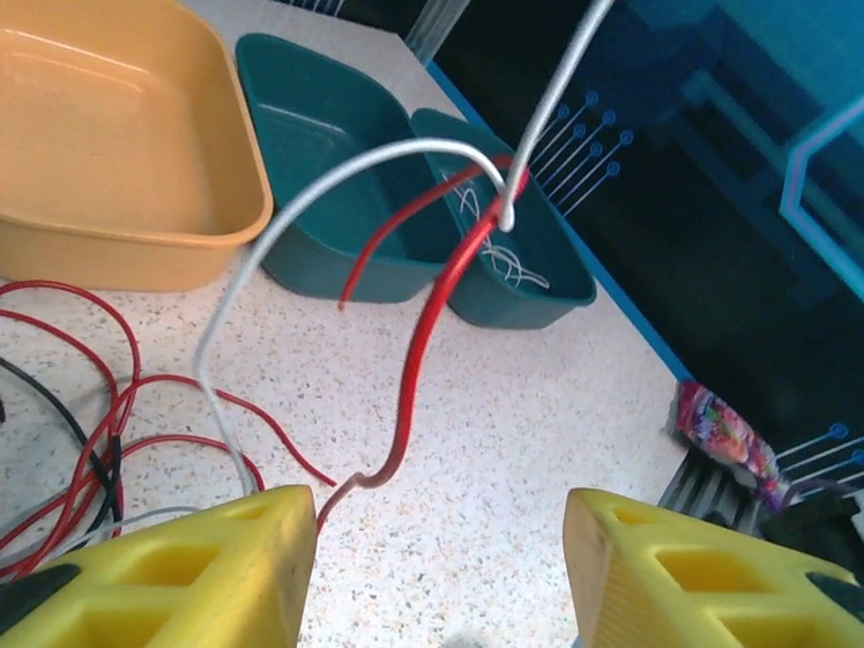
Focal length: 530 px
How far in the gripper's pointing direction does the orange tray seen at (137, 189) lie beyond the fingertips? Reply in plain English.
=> Counting only the direction the gripper points, the orange tray seen at (137, 189) is ahead of the jaw tips by 28.0 cm.
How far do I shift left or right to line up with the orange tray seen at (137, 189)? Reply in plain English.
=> Centering the tool tip on the orange tray seen at (137, 189) calls for a sideways translation of 20.3 cm left.
